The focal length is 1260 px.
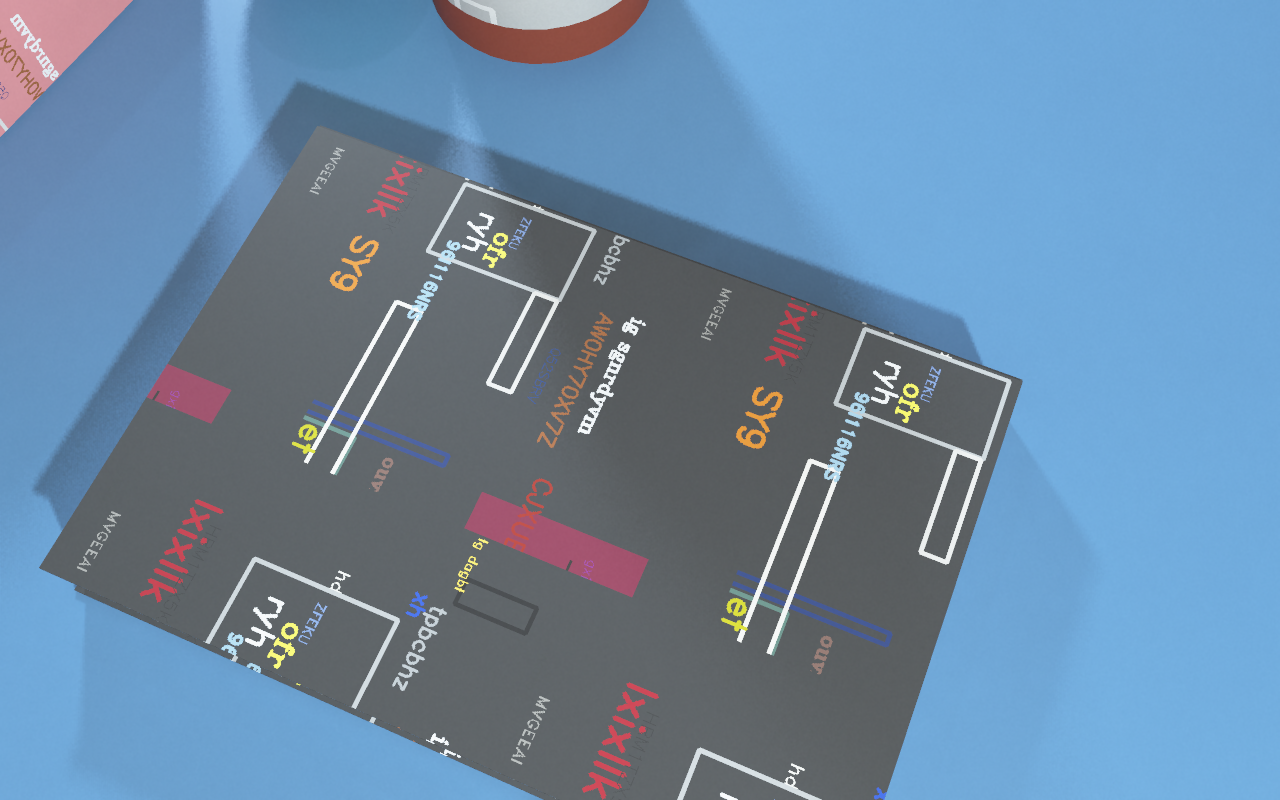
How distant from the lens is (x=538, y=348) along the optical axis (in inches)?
12.08

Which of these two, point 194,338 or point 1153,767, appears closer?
point 1153,767

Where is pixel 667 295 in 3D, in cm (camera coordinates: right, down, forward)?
(0.7, -2.6, 31.2)

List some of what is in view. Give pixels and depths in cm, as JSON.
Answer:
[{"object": "book", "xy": [547, 494], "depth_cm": 29.2}]

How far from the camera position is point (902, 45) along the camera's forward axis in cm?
36.8

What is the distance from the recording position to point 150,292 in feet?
1.105

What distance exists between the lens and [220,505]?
0.956ft

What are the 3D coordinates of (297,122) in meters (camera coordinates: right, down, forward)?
(-0.097, -0.079, 0.358)

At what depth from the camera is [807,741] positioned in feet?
0.883

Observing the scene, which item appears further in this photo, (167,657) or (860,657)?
(167,657)

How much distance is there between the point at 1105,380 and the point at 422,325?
175 mm

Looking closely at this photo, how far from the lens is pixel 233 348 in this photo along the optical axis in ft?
1.009

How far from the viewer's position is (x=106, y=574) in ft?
0.935

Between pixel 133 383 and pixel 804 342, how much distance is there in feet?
0.566

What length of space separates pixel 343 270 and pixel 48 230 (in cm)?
9.3

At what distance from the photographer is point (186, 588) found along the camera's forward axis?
28.4 cm

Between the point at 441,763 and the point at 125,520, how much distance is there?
0.301 feet

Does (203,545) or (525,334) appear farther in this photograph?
(525,334)
